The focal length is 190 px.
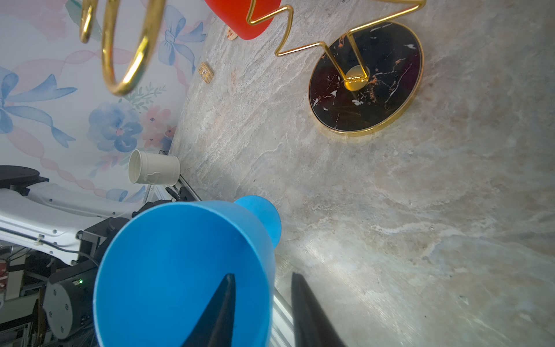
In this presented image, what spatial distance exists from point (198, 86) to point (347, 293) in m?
0.605

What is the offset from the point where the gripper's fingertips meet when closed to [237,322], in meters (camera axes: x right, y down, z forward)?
(-0.013, 0.029, 0.017)

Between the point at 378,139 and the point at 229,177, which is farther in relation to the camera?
the point at 229,177

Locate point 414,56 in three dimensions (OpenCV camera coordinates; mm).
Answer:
(194, -139, 247)

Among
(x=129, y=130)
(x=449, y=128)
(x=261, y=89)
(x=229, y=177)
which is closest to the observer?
(x=449, y=128)

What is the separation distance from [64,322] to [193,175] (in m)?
0.385

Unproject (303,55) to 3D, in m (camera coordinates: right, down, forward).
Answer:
(0.079, -0.213, 0.372)

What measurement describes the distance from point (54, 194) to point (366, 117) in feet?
1.858

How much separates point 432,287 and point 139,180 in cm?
63.2

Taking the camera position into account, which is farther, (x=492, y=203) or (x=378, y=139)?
(x=378, y=139)

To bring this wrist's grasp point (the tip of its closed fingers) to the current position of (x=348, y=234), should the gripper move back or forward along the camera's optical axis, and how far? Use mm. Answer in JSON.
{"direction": "forward", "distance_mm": 203}

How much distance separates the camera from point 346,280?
294 millimetres

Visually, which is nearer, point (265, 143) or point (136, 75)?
point (136, 75)

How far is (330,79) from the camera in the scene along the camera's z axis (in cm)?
31.4

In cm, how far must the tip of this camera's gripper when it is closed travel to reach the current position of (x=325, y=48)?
24.7

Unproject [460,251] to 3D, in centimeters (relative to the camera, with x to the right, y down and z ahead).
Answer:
(22.7, 8.4, 22.3)

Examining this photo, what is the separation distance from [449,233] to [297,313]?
0.868ft

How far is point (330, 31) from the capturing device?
1.122ft

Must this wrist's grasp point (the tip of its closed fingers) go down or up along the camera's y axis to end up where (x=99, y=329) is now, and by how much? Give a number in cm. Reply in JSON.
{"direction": "down", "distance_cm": 1.7}

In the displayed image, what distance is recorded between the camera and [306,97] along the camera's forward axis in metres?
0.362

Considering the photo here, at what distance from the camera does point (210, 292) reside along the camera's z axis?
14.1 centimetres

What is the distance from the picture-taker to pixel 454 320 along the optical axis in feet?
0.724

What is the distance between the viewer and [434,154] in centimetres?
24.3

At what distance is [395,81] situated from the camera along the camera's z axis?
0.258 m

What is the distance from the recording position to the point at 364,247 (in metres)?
0.282

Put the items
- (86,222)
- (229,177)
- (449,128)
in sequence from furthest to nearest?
(229,177)
(86,222)
(449,128)

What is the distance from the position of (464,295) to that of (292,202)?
237 mm
